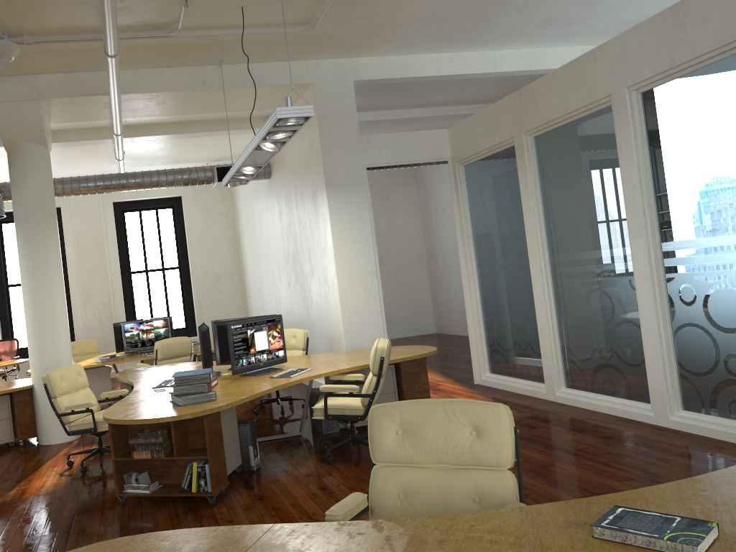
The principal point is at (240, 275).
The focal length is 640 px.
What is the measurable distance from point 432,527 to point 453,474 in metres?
0.61

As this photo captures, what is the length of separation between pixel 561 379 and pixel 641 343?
123 centimetres

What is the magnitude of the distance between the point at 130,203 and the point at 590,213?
414 inches

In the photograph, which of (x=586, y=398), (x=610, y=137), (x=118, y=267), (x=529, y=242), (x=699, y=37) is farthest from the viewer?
(x=118, y=267)

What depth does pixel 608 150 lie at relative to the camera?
19.3 ft

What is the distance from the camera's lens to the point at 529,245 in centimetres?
706

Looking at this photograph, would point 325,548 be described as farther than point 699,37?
No

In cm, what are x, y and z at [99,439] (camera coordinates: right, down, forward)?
(-144, 166, 649)

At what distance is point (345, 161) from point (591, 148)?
2.94 m

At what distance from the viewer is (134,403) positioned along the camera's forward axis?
542 cm

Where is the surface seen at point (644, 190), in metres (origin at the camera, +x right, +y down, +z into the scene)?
(3.46, -0.74, 5.46)

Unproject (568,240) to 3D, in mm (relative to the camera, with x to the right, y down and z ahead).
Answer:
(3365, -365, 6534)

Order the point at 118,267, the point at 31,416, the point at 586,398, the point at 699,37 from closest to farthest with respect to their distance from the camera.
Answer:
the point at 699,37
the point at 586,398
the point at 31,416
the point at 118,267

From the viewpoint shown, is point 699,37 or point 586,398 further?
point 586,398

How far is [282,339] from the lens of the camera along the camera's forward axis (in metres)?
6.69

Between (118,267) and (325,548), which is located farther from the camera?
(118,267)

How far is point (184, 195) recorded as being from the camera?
14810 millimetres

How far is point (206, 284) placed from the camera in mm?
14806

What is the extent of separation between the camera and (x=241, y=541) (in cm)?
217

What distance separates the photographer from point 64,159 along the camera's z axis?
1201 centimetres

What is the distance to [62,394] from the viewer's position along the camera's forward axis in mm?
6436

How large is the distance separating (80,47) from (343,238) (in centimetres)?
386

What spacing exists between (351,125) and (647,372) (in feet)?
14.5
